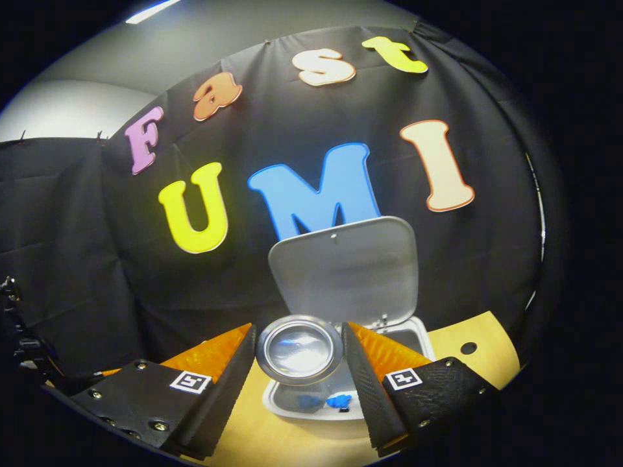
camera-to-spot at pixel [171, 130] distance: 55.6 centimetres
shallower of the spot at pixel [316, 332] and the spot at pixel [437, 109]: the spot at pixel [316, 332]
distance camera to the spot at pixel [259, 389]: 40.2 centimetres
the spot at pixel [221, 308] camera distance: 64.6 centimetres
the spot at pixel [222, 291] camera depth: 63.1 centimetres
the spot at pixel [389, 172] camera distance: 48.8 centimetres
